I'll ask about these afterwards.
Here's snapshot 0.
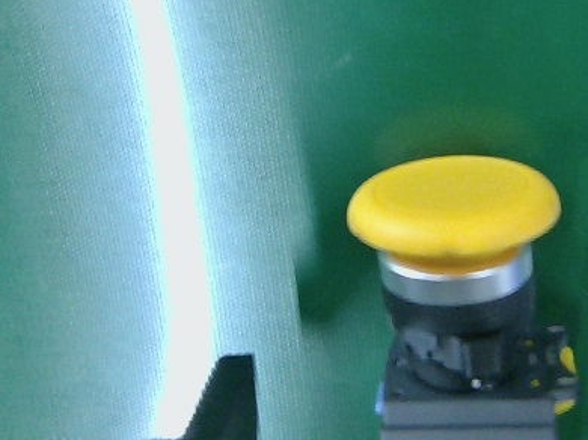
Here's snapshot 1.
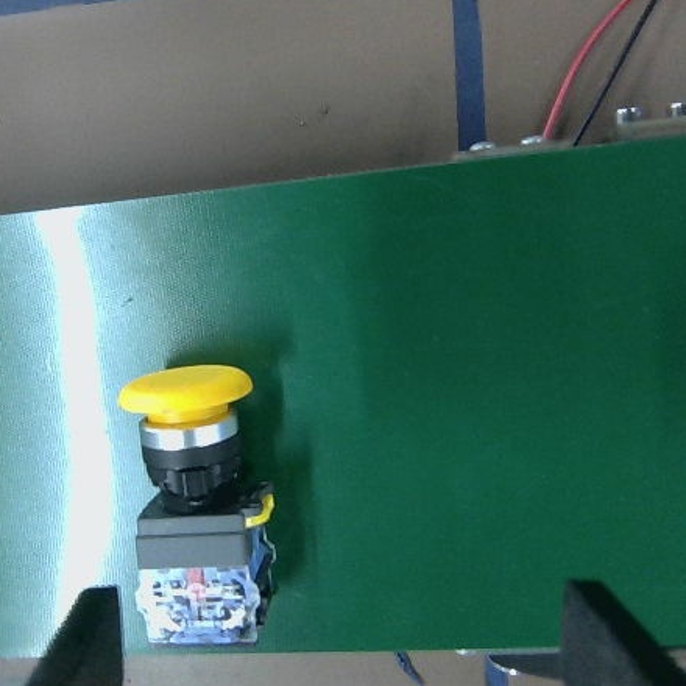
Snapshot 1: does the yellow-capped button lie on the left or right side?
left

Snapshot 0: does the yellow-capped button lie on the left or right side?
right

